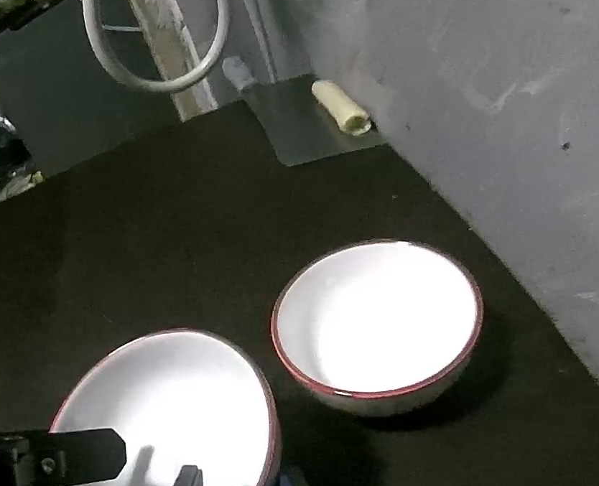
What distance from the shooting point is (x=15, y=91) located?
1001 mm

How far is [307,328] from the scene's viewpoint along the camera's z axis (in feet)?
0.734

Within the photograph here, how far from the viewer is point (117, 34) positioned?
1.017m

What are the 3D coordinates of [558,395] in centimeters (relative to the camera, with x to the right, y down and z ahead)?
(11.4, 6.1, 20.5)

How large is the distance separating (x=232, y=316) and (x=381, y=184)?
0.458 ft

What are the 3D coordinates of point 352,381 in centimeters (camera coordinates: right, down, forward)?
(2.0, 5.2, 19.6)

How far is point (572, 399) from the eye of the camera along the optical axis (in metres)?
0.202

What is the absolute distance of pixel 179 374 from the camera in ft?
0.582

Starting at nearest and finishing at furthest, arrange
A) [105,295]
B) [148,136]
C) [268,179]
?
[105,295]
[268,179]
[148,136]

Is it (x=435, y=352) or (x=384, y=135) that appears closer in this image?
(x=435, y=352)

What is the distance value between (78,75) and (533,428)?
1099mm

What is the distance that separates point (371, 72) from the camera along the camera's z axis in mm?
378

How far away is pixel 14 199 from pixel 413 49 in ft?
1.433

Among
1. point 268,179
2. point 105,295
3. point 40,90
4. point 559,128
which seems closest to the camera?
point 559,128

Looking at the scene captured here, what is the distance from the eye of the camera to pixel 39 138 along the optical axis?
42.45 inches

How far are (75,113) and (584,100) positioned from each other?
1.103 meters

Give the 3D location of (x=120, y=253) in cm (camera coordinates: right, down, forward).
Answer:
(-12.8, 0.5, 36.9)

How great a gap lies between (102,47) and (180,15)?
0.165 meters

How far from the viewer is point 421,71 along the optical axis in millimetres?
298

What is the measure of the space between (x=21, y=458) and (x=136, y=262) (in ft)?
0.796

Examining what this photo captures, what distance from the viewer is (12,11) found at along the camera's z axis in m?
1.559

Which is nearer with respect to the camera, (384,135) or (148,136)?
(384,135)

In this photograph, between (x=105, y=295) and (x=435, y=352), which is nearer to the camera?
(x=435, y=352)
